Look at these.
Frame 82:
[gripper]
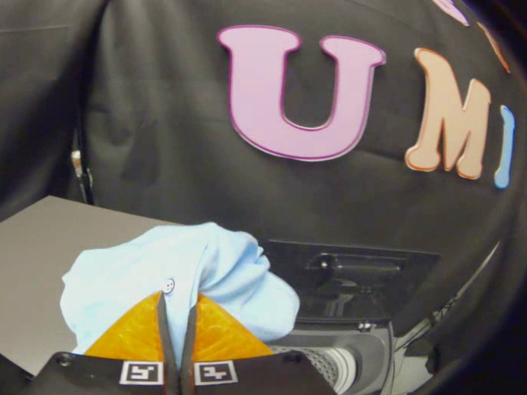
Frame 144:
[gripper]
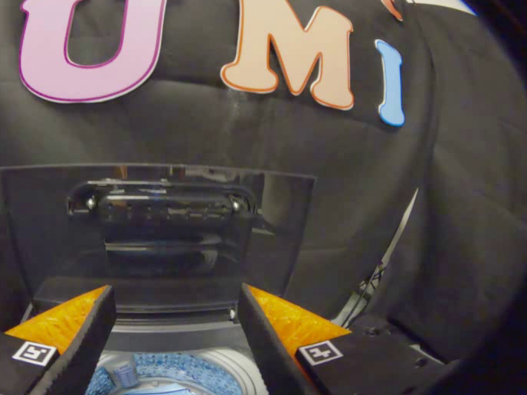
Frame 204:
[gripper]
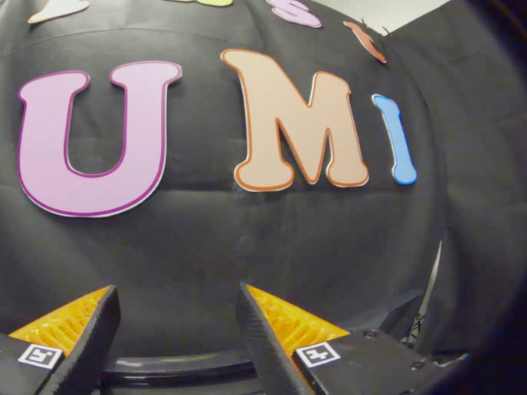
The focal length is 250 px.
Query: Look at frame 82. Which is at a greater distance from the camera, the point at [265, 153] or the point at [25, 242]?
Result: point at [265, 153]
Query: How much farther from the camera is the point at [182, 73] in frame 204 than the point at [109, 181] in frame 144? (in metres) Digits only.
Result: 0.158
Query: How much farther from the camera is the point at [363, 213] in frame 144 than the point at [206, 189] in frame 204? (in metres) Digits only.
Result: 0.315
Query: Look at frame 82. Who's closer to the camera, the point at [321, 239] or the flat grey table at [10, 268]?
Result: flat grey table at [10, 268]
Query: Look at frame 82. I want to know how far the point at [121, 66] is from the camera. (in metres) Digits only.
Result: 0.412
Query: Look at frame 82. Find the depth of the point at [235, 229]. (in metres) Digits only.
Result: 0.581
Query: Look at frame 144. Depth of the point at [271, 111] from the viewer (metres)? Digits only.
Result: 0.452
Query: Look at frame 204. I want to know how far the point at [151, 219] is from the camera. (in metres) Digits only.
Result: 0.314
